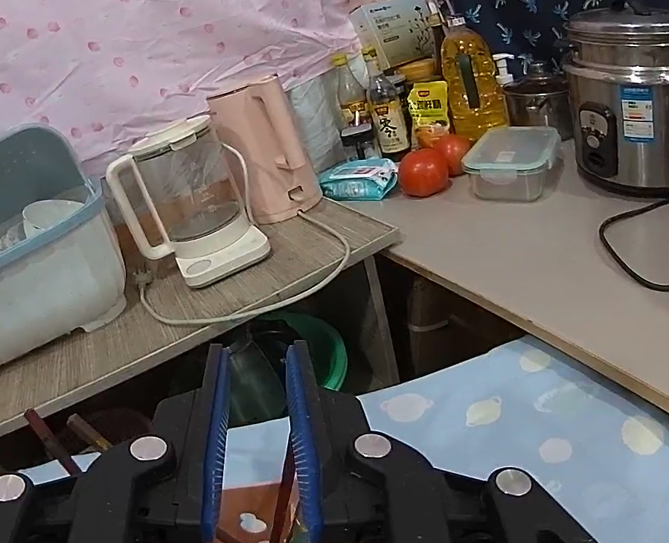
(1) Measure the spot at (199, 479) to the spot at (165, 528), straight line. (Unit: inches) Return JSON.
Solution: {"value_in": 0.5}
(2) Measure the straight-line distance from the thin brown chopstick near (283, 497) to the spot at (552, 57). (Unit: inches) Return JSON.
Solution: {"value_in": 42.2}
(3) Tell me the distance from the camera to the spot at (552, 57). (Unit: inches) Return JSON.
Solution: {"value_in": 36.2}
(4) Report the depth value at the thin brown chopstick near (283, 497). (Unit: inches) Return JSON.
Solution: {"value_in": 9.6}
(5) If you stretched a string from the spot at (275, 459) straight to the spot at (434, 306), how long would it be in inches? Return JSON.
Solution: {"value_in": 19.8}
